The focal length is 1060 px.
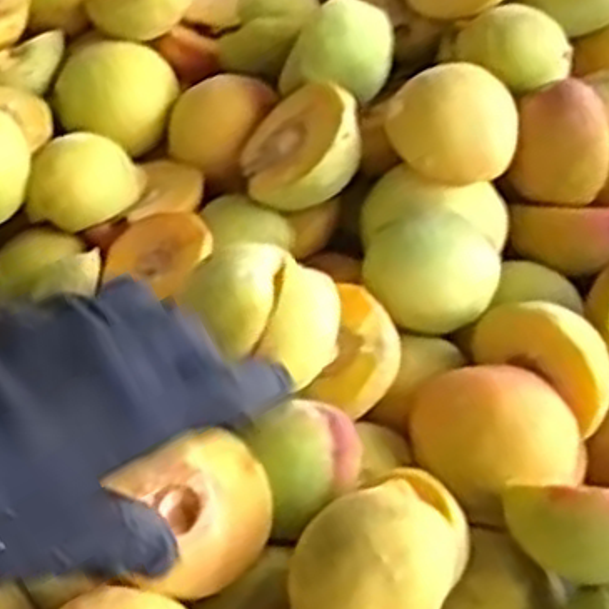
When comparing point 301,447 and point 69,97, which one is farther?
point 69,97

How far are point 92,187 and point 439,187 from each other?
0.164 metres

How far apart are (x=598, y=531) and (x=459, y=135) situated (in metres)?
0.187

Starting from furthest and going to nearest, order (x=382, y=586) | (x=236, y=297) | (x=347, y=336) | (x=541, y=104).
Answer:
(x=541, y=104) → (x=347, y=336) → (x=236, y=297) → (x=382, y=586)

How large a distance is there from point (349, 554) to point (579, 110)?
0.790ft

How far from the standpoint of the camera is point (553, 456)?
0.404 meters

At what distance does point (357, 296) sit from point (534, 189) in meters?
0.107

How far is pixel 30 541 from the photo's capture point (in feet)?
0.967

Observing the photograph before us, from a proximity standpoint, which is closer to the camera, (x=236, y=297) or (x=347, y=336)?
(x=236, y=297)

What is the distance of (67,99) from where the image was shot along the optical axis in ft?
1.798

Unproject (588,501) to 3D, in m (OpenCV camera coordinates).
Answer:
(0.093, 0.066, 0.359)

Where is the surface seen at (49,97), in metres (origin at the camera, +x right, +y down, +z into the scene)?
(-0.135, -0.109, 0.560)

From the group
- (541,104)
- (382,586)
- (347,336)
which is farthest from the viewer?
(541,104)

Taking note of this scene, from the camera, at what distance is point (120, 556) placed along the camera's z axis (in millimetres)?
345

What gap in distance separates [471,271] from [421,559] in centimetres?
16.1

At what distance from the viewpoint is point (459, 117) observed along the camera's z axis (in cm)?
47.2

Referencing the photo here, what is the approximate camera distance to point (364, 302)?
450 mm

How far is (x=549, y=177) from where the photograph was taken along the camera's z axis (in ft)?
1.632

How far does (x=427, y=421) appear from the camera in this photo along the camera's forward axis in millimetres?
434

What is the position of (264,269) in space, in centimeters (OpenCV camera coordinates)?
(-1.6, -1.3, 41.1)

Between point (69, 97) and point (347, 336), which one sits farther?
point (69, 97)

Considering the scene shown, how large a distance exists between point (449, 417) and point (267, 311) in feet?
0.283

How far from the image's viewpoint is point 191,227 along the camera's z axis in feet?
1.606
